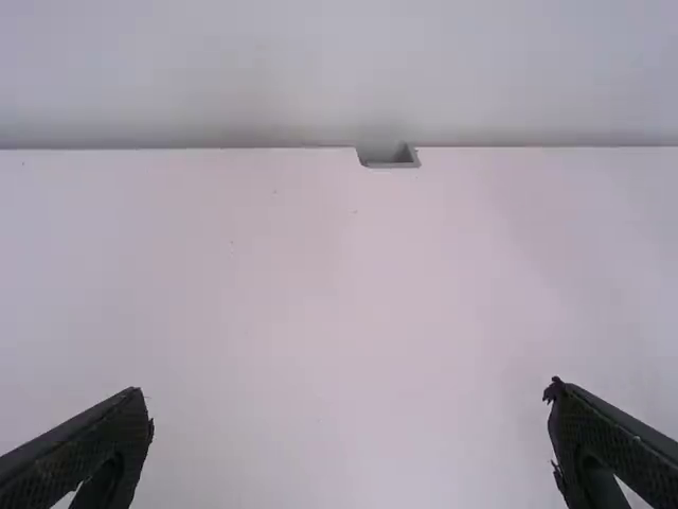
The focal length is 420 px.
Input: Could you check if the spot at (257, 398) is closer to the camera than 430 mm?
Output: Yes.
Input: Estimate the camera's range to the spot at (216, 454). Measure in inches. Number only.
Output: 9.9
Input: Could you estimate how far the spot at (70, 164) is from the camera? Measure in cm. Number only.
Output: 35.5
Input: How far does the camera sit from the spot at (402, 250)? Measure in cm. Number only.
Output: 37.1
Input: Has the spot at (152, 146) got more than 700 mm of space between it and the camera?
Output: No.
